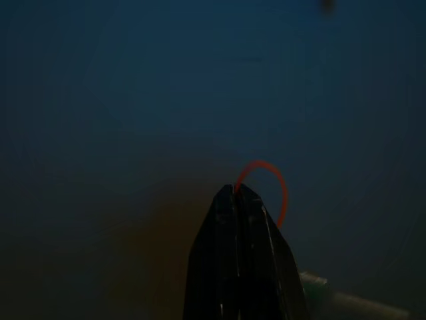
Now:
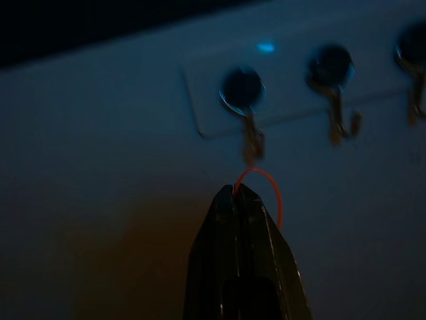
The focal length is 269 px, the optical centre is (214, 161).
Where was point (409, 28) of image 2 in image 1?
out of view
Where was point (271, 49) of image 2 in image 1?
out of view
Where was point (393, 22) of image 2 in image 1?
out of view
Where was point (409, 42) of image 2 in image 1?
out of view
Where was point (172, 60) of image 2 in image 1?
out of view
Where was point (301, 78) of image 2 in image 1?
out of view
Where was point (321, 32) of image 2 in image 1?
out of view
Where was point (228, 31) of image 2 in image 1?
out of view
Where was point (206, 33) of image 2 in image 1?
out of view
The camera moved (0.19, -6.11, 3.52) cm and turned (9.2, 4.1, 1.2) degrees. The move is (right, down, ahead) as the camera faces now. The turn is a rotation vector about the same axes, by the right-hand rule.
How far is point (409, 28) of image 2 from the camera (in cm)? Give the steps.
Same point in image 1: out of view, so can't triangulate
Depth by eye ≈ 13.2 cm
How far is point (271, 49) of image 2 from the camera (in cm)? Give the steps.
Same point in image 1: out of view, so can't triangulate
Depth by eye ≈ 13.5 cm
